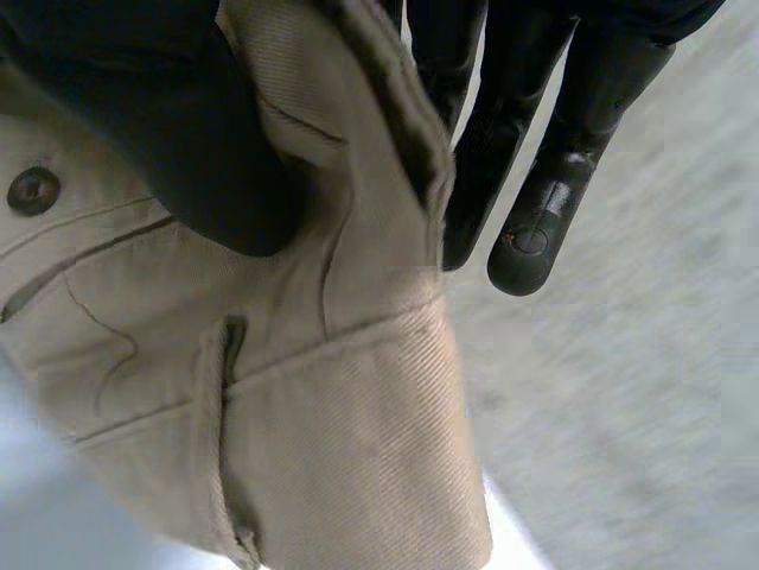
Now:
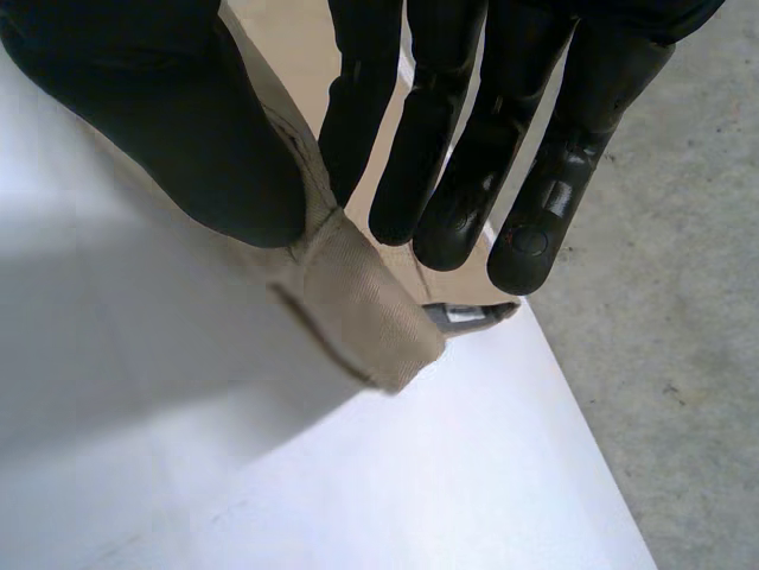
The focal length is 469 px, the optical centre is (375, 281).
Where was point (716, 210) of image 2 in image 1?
[588, 388]
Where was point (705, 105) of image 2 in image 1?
[567, 296]
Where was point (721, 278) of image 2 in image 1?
[600, 449]
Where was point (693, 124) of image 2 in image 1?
[559, 311]
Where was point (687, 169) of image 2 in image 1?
[560, 350]
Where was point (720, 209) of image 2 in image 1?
[591, 387]
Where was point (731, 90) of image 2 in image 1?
[585, 285]
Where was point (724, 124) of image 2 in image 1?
[583, 313]
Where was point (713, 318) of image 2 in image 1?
[599, 487]
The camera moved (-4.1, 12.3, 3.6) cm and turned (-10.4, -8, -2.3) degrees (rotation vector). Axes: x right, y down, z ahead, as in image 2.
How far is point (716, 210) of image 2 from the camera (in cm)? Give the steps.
Match in image 1: (588, 388)
Lens distortion: small
Corrected for the turn = (588, 388) rotated by (10.4, 8, 2.3) degrees = (663, 316)
Shift in y = 316 - 210 = 106 px
Pixels from centre = 316 - 281 = 35 px
Depth = (focal length * move down - pixels from centre * move ahead) / shift = (469 * 12.3 - 35 * 3.6) / 106 = (5768.7 - 126) / 106 = 5642.7 / 106 = 53.2 cm
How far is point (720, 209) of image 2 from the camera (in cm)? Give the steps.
Match in image 1: (591, 387)
Lens distortion: small
Corrected for the turn = (591, 387) rotated by (10.4, 8, 2.3) degrees = (666, 315)
Shift in y = 315 - 209 = 106 px
Pixels from centre = 315 - 281 = 34 px
Depth = (focal length * move down - pixels from centre * move ahead) / shift = (469 * 12.3 - 34 * 3.6) / 106 = (5768.7 - 122.4) / 106 = 5646.3 / 106 = 53.3 cm
